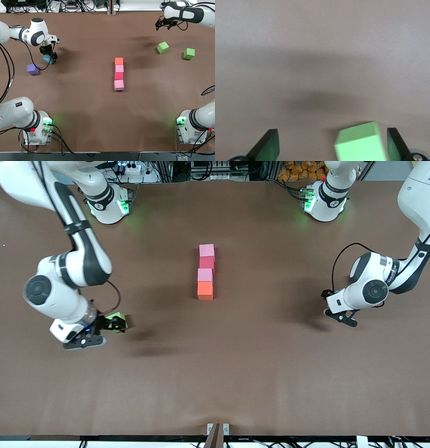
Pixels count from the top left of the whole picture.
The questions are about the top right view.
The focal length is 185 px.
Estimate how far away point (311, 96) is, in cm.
30.6
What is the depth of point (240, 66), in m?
0.314
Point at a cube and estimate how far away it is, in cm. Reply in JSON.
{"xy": [360, 153], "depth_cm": 24.1}
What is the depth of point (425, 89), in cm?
29.0
